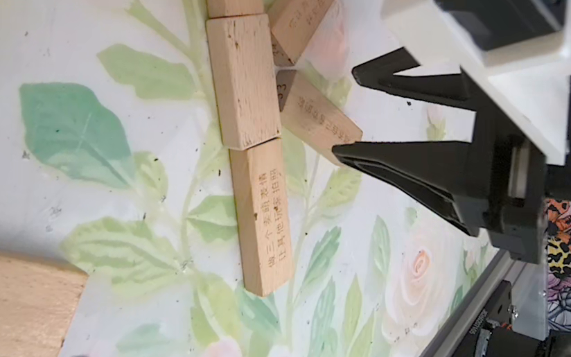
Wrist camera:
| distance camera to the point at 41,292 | 17.3 cm |
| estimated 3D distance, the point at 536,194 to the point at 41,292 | 18.0 cm |
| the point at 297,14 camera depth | 24.5 cm |
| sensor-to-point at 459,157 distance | 20.1 cm |
